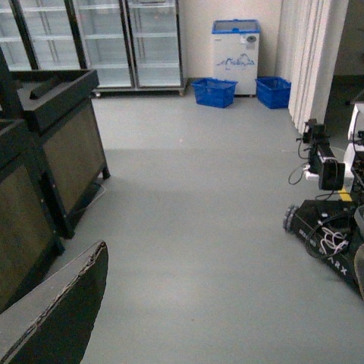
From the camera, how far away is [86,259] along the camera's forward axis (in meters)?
0.088

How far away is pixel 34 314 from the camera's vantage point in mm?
69

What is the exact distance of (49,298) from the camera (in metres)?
0.074

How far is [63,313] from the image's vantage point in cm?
7.6

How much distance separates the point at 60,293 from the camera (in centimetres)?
7.6

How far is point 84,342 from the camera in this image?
0.087 meters

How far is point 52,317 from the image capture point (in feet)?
0.236

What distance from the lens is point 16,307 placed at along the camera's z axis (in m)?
0.073

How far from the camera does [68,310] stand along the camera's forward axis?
78 millimetres
